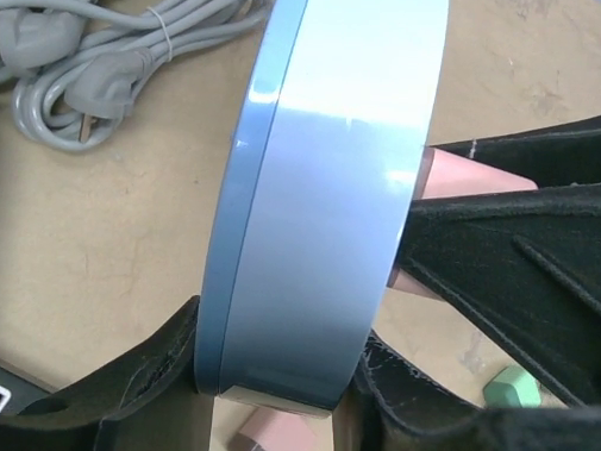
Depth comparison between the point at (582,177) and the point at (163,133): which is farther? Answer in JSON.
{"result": "point at (163,133)"}

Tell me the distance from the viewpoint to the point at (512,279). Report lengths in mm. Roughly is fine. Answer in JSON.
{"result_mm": 132}

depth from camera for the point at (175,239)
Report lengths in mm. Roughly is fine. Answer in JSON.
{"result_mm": 329}

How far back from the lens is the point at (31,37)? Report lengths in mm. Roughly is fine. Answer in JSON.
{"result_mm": 248}

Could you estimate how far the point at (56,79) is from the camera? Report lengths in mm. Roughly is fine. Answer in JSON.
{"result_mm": 272}

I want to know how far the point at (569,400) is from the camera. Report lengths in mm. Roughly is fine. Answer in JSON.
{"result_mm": 133}

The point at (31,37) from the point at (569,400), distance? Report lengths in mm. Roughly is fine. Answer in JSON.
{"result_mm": 270}

